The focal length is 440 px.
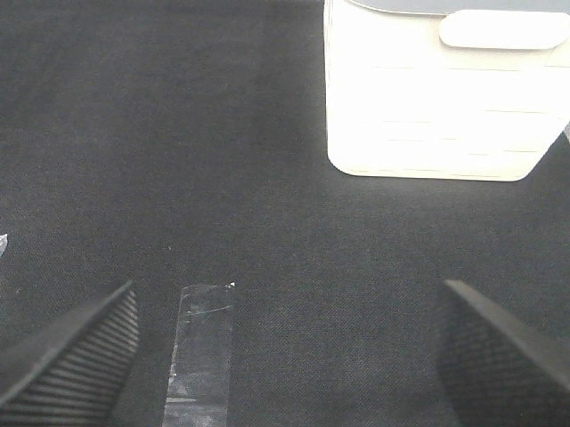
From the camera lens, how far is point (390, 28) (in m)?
0.325

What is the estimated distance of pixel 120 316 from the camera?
10.3cm

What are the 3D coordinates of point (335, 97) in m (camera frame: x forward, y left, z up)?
(0.402, -0.045, 0.091)

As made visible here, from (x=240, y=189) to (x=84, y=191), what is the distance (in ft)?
0.516

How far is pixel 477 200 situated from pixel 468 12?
213 mm

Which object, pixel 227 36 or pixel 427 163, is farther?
pixel 227 36

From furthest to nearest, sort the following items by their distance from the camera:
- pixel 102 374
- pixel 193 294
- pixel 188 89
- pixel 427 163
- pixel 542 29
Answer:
pixel 188 89
pixel 427 163
pixel 193 294
pixel 542 29
pixel 102 374

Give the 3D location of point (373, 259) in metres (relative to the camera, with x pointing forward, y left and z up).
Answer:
(0.412, -0.082, -0.057)

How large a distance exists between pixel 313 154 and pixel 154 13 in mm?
373

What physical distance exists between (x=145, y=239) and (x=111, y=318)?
33.4cm

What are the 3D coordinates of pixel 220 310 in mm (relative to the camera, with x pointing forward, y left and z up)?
(376, 55, -95)

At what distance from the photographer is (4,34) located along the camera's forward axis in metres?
0.638

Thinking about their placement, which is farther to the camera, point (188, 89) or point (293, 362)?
point (188, 89)

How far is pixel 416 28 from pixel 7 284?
39.3 cm

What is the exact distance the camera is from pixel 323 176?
0.476m

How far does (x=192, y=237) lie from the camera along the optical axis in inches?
16.66

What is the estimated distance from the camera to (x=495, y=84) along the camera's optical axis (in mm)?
361

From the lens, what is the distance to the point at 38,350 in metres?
0.081

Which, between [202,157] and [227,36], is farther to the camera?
[227,36]

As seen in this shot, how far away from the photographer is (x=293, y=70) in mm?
597

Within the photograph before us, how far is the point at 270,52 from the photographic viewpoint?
0.623 meters

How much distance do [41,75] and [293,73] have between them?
1.065 feet

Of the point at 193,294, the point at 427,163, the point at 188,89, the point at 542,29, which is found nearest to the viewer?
the point at 542,29
